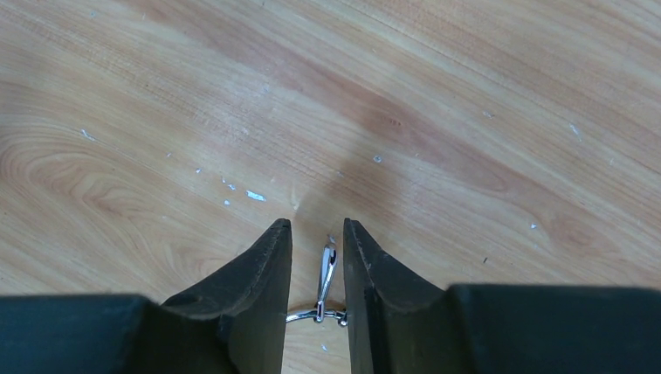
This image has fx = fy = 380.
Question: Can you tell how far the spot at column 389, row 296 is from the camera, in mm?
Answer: I'd estimate 74mm.

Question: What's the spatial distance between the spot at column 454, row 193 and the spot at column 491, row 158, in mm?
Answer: 20mm

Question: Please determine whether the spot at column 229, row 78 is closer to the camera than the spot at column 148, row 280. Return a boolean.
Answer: true

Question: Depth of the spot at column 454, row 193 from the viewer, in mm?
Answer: Looks like 154mm.

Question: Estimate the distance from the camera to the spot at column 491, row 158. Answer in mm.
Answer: About 149mm.

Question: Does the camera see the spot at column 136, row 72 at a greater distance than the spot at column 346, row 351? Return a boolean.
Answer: false

